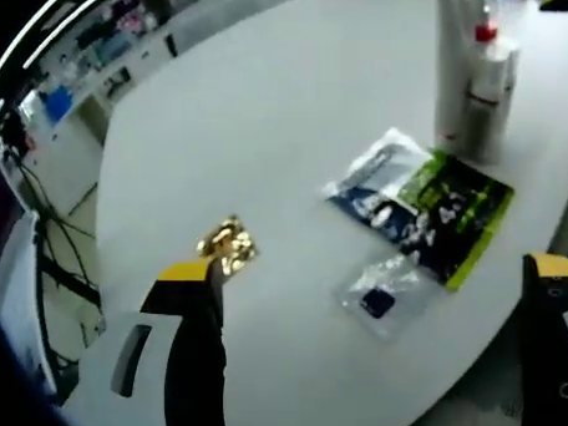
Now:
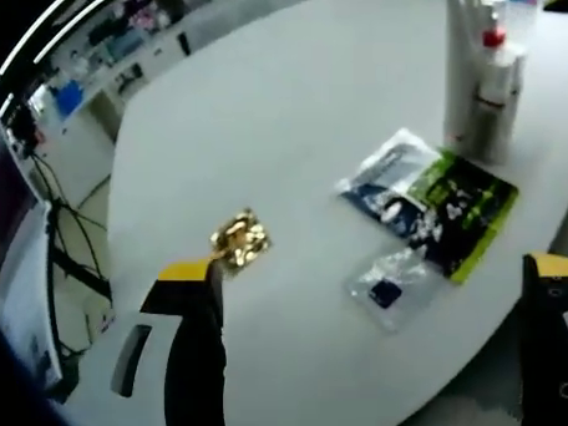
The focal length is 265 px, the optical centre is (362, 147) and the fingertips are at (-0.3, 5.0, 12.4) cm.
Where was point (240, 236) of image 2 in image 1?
[226, 244]
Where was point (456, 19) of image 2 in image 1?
[447, 13]
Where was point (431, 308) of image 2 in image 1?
[426, 316]
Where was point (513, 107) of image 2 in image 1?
[507, 104]
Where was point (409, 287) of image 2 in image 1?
[402, 294]
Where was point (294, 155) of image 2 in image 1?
[280, 157]
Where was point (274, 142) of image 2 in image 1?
[260, 144]
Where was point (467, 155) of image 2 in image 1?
[459, 154]
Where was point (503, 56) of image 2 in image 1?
[496, 51]
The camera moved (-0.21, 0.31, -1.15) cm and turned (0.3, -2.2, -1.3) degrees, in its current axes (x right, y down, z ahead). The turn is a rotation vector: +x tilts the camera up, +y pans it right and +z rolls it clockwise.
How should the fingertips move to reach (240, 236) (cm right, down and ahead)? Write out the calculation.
Same point in image 1: (226, 244)
Lens distortion: too large to triangulate
Estimated depth ~ 25.2 cm
Right of the camera ~ -13.1 cm
Down from the camera ~ 9.6 cm
From the fingertips = (right, down, depth) - fingertips = (-13.1, 9.6, 25.2) - (-0.3, 5.0, 12.4) = (-12.8, 4.6, 12.8) cm
Between the fingers? no
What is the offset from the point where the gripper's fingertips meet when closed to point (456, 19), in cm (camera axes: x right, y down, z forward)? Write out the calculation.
Same point in image 1: (447, 13)
Lens distortion: too large to triangulate
Estimated depth ~ 17.2 cm
Right of the camera ~ 7.0 cm
Down from the camera ~ -9.5 cm
From the fingertips = (right, down, depth) - fingertips = (7.0, -9.5, 17.2) - (-0.3, 5.0, 12.4) = (7.3, -14.5, 4.8) cm
Between the fingers? no
